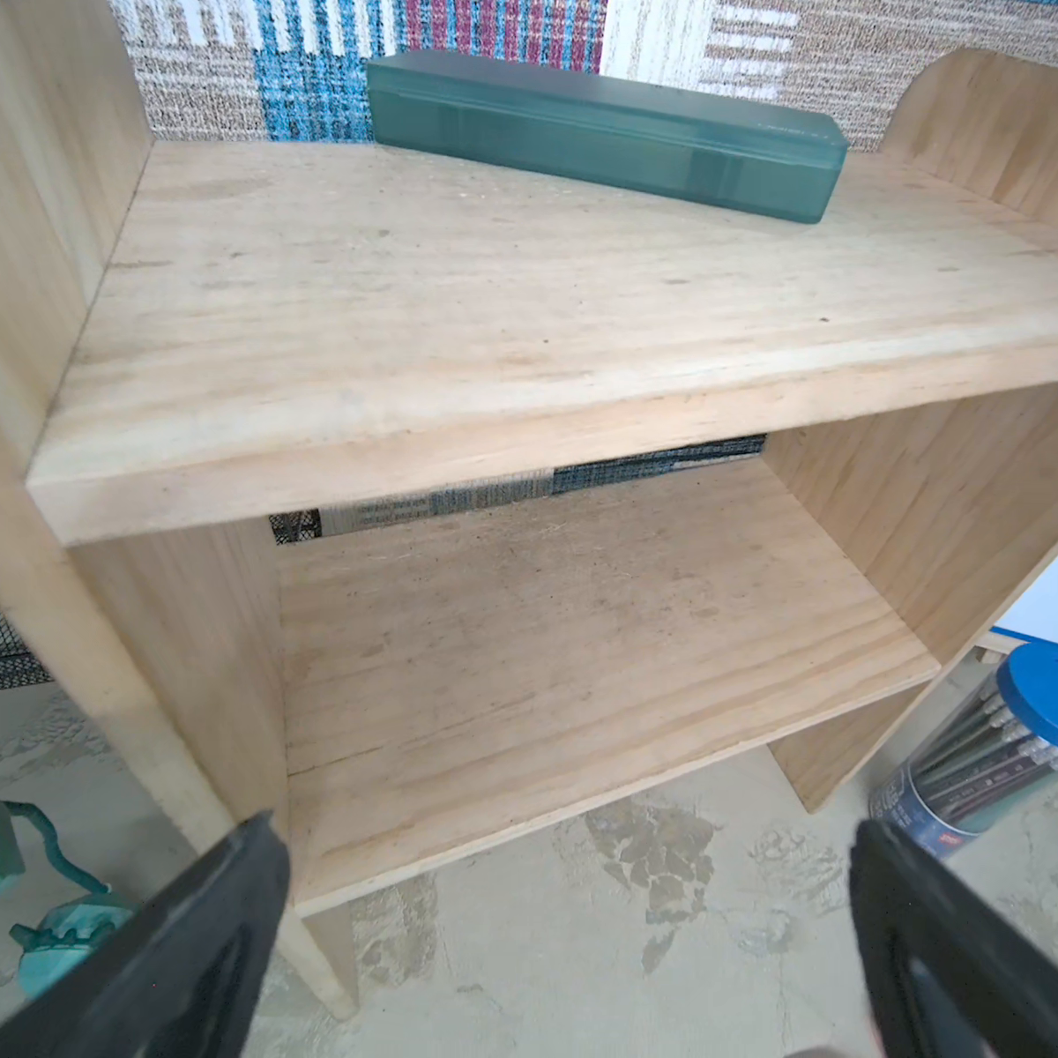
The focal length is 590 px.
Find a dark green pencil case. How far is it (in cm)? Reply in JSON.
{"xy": [607, 133], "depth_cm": 21.8}
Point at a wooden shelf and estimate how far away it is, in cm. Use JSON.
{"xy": [579, 301], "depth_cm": 15.5}
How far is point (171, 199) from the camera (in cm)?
18.3
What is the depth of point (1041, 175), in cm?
26.8
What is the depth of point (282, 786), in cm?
26.4
